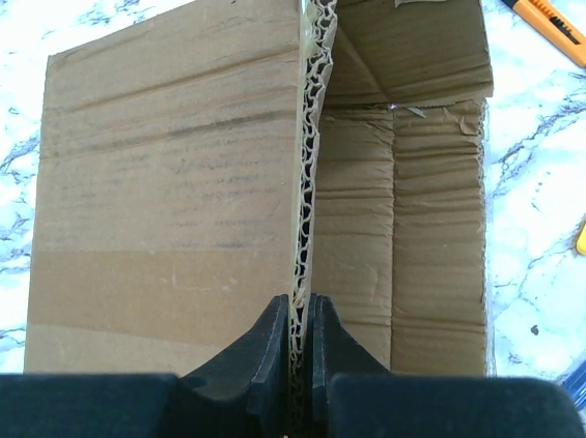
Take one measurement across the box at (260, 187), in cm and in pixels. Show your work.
Actual span ≈ 28.9 cm
Opposite edges: (37, 187), (480, 187)
Apparent span = 480 - 37 = 443 px
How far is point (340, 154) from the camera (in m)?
0.308
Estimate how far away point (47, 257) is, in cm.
25.5
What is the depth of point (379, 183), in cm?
29.6
